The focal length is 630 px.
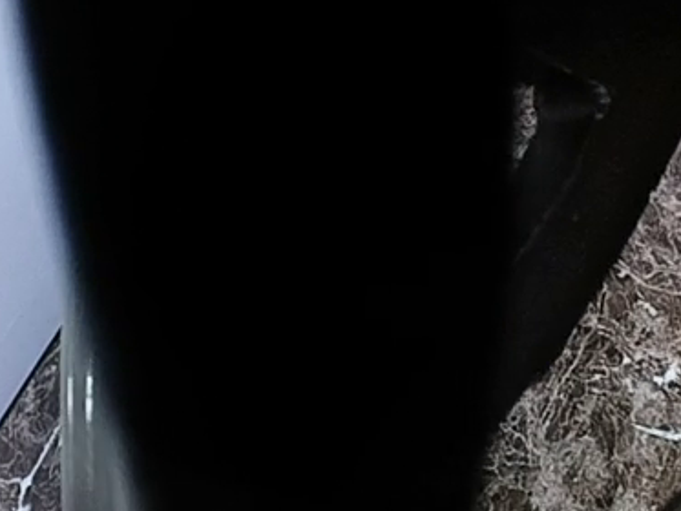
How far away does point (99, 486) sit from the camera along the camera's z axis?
0.07 m

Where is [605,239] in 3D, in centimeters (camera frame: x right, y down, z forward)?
(3.0, -0.1, 6.8)

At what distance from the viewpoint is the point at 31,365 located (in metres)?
0.62

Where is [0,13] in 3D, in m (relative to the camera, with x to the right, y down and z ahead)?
(-0.322, -0.231, 0.506)

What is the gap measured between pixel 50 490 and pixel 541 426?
0.41 meters

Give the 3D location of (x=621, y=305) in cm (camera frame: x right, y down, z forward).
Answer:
(18.4, 3.5, 38.3)

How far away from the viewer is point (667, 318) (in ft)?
1.19

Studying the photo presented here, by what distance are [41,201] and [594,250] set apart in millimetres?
619

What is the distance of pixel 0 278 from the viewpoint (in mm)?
568

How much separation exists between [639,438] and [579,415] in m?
0.04

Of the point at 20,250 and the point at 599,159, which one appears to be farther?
the point at 20,250

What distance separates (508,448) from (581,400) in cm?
5.3

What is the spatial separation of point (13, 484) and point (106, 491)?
55.8cm

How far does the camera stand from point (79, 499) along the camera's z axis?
70 millimetres

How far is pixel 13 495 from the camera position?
50.8cm

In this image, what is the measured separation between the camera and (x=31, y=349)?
612mm

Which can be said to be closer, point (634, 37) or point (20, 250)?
point (634, 37)

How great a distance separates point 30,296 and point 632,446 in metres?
0.57

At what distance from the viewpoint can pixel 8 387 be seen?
598 mm

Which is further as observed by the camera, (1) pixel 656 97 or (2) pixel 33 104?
(2) pixel 33 104

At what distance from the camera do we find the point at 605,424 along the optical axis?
0.35 m
